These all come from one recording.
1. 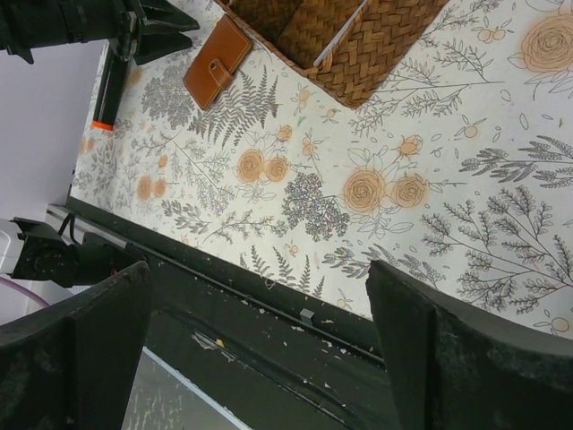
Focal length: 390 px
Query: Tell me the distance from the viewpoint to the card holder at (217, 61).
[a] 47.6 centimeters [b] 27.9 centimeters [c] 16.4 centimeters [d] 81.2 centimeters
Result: a
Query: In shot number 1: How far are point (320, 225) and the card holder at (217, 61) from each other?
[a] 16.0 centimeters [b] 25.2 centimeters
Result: b
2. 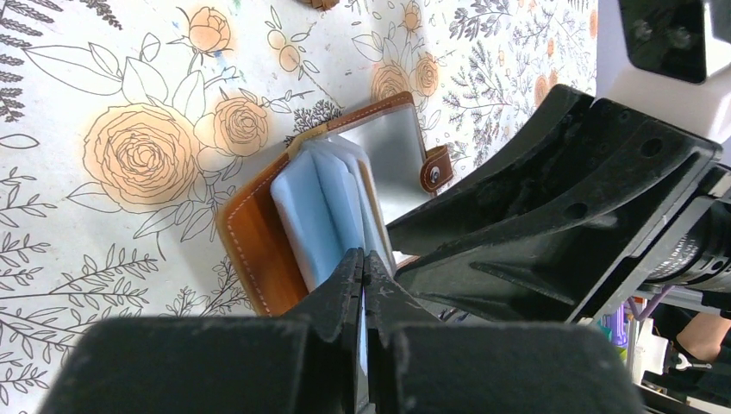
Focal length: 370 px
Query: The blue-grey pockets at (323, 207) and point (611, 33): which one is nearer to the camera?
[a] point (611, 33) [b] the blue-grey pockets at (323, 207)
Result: b
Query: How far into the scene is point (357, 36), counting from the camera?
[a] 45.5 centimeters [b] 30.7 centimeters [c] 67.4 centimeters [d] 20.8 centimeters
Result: d
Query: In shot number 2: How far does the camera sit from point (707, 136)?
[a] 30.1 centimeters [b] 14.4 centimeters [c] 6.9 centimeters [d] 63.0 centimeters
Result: b
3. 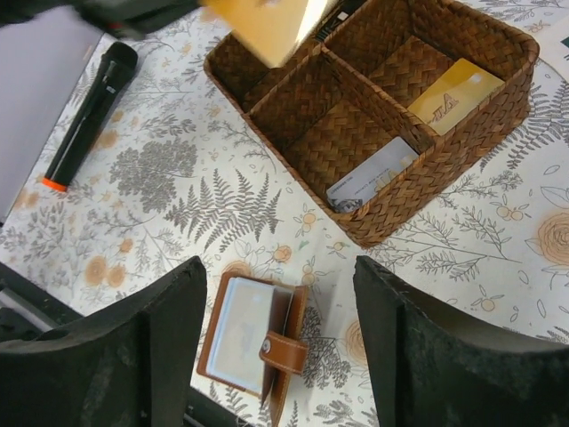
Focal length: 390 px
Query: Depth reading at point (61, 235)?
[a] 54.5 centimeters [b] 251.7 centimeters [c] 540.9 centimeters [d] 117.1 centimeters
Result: a
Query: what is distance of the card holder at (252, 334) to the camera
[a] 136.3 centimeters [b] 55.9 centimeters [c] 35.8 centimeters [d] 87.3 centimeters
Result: c
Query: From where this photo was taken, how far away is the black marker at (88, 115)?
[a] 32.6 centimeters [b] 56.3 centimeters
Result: b
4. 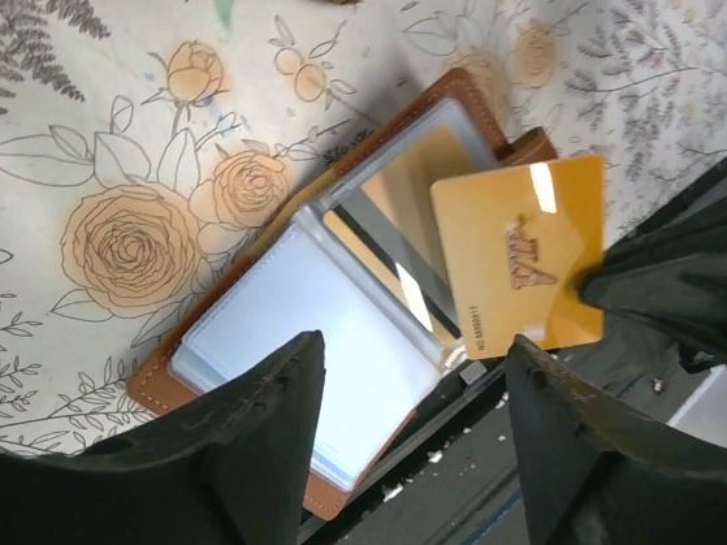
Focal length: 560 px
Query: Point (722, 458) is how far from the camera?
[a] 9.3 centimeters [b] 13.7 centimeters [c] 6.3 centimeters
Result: c
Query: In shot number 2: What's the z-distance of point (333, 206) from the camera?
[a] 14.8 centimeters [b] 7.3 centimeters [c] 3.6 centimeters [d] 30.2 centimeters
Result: a
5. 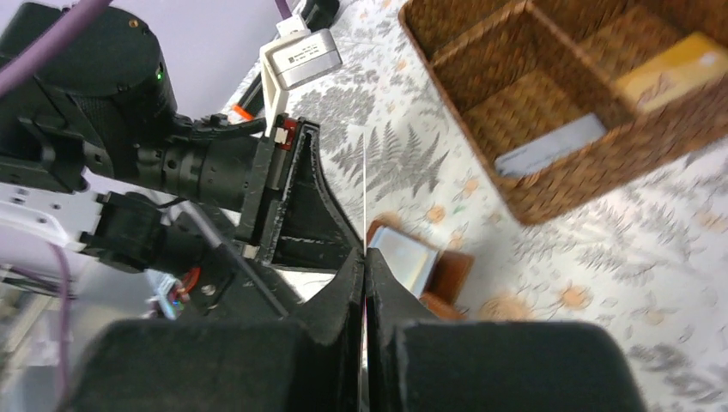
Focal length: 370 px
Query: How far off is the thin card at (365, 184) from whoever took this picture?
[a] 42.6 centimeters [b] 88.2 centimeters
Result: a
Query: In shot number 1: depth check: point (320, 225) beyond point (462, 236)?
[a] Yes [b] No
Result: a
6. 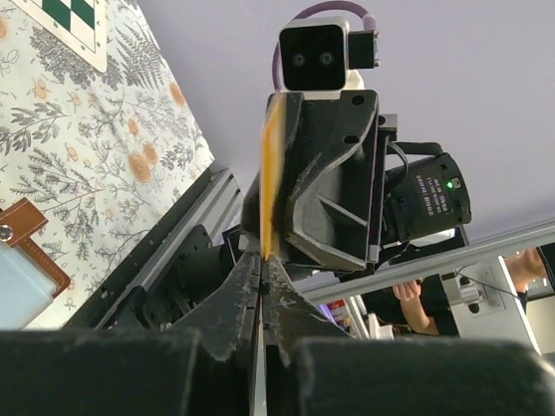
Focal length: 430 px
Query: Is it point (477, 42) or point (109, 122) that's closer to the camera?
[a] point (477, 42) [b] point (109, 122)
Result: b
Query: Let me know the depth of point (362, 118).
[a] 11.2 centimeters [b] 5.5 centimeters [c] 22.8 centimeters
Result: c
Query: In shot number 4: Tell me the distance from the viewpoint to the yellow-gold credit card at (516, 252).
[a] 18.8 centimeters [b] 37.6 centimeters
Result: a
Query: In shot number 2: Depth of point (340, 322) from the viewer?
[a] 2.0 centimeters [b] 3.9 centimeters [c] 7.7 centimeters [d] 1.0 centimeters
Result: c
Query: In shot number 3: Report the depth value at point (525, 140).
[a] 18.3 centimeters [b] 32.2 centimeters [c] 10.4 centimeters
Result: b
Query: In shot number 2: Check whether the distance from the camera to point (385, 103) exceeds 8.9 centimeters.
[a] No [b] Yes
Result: b
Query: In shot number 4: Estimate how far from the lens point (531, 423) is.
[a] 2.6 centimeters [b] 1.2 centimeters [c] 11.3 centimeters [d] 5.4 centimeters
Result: c
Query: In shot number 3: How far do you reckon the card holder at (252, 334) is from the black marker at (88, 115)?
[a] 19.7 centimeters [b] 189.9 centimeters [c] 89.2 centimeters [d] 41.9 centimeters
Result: d
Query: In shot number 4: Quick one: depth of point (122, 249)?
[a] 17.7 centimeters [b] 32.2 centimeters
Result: a
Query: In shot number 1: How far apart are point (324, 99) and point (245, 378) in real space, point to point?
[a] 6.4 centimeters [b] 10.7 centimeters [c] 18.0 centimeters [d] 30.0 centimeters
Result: d
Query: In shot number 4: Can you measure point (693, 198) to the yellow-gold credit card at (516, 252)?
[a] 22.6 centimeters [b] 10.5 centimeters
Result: a
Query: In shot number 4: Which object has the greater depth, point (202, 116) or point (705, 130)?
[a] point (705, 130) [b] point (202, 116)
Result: a
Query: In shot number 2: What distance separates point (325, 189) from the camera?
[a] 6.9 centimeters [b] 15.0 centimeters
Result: b
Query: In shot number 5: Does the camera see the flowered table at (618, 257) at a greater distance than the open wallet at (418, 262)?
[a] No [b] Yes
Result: a
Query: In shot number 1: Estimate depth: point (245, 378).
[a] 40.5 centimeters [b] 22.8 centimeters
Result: a
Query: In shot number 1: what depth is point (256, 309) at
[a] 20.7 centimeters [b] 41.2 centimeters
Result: b
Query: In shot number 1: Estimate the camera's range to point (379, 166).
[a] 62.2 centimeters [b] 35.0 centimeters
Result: b
